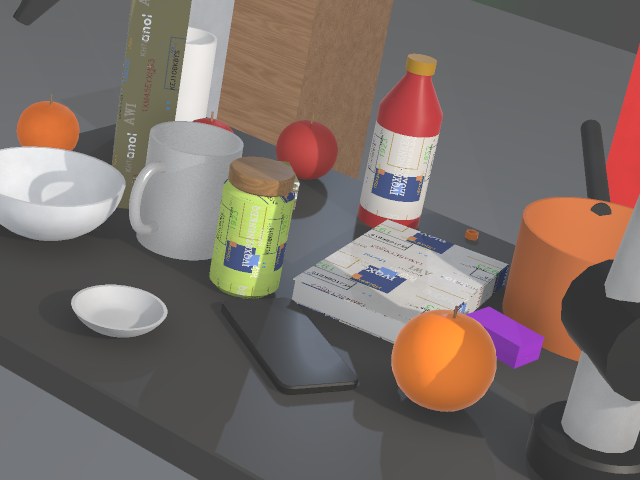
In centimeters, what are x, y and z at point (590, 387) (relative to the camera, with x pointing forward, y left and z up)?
(99.8, -19.9, -10.8)

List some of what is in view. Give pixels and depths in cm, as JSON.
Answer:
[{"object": "bowl", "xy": [118, 310], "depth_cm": 114.2}, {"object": "phone", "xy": [288, 346], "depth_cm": 112.8}]

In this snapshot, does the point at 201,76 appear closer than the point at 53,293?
No

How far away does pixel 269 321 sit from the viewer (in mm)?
1163

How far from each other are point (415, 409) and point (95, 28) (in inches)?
152.93

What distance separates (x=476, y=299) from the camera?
1.27 metres

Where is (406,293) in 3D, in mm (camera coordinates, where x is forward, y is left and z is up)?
(1228, -78, -48)

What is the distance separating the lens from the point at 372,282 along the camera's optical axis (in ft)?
4.06

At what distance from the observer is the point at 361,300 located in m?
1.20

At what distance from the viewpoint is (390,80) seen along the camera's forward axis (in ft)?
15.83

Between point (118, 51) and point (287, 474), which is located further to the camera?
point (118, 51)

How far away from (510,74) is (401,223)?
3.87 meters

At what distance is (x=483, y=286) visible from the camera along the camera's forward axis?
1274 millimetres

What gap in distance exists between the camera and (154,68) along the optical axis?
128.7 cm

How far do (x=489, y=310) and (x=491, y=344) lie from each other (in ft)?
0.51

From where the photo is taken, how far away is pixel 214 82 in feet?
10.09

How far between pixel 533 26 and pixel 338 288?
4.93 m

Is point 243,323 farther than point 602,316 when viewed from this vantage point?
Yes
